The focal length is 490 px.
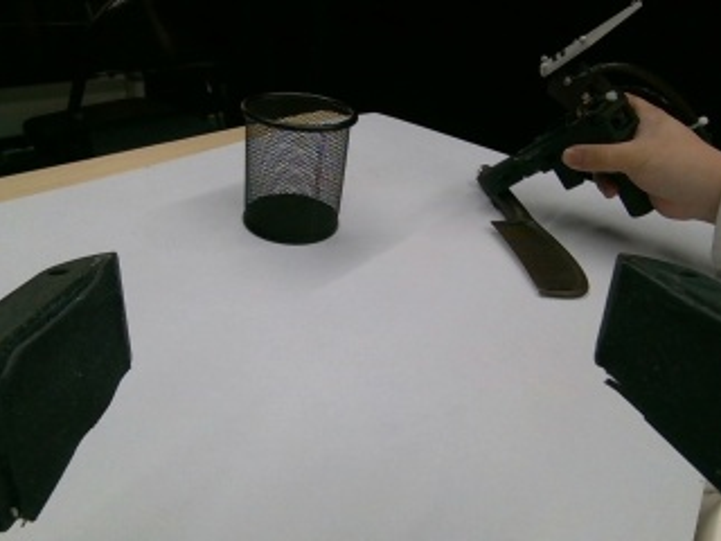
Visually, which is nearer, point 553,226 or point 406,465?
point 406,465

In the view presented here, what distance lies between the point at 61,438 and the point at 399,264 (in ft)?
1.100

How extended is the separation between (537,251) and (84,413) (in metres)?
0.411

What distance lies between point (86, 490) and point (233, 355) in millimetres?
102

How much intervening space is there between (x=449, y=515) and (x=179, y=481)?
0.122 meters

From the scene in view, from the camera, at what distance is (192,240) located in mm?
381

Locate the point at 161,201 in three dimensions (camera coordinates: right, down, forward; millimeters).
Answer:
(-180, -62, 429)

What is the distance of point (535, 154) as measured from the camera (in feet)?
1.491

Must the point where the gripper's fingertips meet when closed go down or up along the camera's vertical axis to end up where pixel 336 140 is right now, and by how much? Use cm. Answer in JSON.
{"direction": "up", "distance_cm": 10.3}

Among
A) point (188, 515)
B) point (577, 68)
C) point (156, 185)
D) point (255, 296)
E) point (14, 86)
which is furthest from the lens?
point (14, 86)

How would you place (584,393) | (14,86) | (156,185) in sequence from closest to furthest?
(584,393)
(156,185)
(14,86)

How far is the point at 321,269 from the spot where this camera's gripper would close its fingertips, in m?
0.261

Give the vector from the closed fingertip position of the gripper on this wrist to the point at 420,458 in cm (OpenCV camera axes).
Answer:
(2.6, 8.5, 12.9)

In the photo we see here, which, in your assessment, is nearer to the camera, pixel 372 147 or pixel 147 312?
pixel 147 312

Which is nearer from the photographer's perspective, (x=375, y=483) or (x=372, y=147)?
(x=375, y=483)

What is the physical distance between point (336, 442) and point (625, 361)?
6.95 inches

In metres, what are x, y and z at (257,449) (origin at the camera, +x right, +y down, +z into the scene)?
(-0.050, 0.086, 0.233)

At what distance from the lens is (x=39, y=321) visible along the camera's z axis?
0.212 feet

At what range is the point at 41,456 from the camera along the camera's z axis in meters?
0.064

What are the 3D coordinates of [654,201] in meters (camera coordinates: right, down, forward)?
(0.254, -0.060, 0.437)

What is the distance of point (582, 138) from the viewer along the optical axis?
42.6 centimetres

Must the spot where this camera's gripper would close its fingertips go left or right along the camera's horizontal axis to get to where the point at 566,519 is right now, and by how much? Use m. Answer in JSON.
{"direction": "right", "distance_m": 0.091}

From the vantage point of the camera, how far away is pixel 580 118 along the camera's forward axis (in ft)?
1.389

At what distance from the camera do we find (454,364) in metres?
0.305

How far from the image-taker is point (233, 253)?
37.3 centimetres

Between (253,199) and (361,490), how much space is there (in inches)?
9.51

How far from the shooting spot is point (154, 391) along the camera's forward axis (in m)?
0.252
